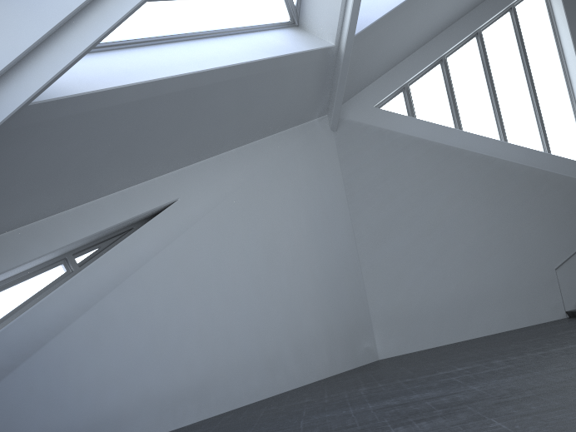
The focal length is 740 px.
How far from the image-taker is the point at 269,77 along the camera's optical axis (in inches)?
562

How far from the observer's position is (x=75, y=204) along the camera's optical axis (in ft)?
36.5

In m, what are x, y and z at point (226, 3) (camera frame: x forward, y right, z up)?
(13.74, -1.13, 3.94)

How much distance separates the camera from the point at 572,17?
2037 centimetres

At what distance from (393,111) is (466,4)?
347 cm

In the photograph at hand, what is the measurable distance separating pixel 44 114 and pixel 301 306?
7105mm

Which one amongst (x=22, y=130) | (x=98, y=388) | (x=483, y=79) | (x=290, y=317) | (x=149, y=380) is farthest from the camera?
(x=483, y=79)

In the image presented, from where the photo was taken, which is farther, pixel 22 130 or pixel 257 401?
pixel 257 401

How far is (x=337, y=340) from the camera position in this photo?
624 inches

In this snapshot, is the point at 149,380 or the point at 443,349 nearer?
the point at 149,380

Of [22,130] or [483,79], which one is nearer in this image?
[22,130]

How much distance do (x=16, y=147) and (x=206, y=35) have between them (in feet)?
17.0

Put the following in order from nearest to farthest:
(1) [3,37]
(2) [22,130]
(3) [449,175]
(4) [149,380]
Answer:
1. (1) [3,37]
2. (2) [22,130]
3. (4) [149,380]
4. (3) [449,175]

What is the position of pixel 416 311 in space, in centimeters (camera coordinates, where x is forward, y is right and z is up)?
(1761, 309, -230)

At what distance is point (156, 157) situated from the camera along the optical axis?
486 inches

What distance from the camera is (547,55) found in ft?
67.8

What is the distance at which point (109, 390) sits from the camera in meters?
10.5

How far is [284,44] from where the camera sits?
1491 centimetres

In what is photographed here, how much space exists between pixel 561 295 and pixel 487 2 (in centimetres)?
814

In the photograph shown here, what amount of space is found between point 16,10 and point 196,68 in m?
3.95

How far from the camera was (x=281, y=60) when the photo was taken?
1433 centimetres

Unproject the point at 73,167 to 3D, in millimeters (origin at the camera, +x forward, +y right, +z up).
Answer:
(10624, -3006, 682)

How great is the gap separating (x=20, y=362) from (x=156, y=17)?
5900 mm
